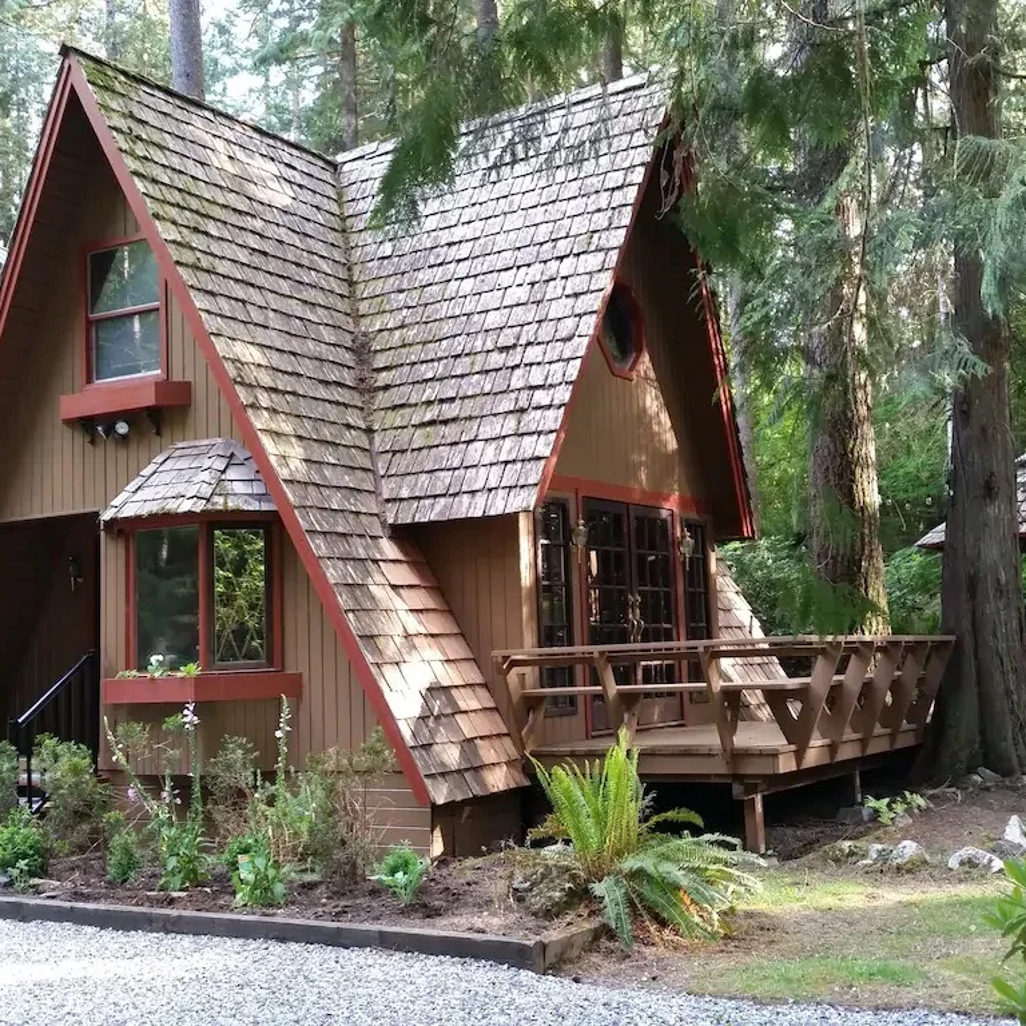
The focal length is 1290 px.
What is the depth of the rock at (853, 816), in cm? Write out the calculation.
Edge pixels: (835, 819), (875, 815)
Physical span ~ 30.7 cm
Span in the image = sqrt((875 - 835)**2 + (819 - 815)**2) = 40 px
Depth = focal length * physical span / span in the image = 1290 * 30.7 / 40 = 990.1 cm
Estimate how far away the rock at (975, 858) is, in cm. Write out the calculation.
Edge pixels: (948, 859), (1003, 863)
Physical span ~ 34.5 cm
Span in the image = sqrt((1003 - 948)**2 + (863 - 859)**2) = 55 px
Depth = focal length * physical span / span in the image = 1290 * 34.5 / 55 = 809.2 cm
